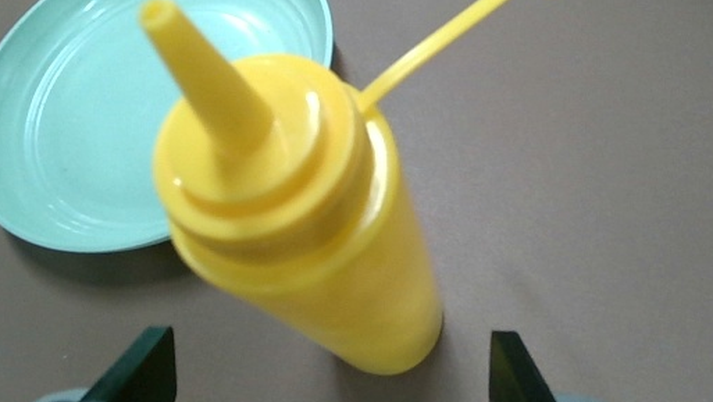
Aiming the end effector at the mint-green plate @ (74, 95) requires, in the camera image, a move up.
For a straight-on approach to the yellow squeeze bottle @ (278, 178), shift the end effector 5 millimetres left and 63 millimetres up.
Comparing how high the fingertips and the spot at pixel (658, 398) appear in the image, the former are higher.
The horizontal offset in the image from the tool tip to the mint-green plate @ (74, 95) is 157 millimetres left.
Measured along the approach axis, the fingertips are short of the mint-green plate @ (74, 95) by 150 millimetres.
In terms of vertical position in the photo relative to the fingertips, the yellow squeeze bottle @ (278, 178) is further up.
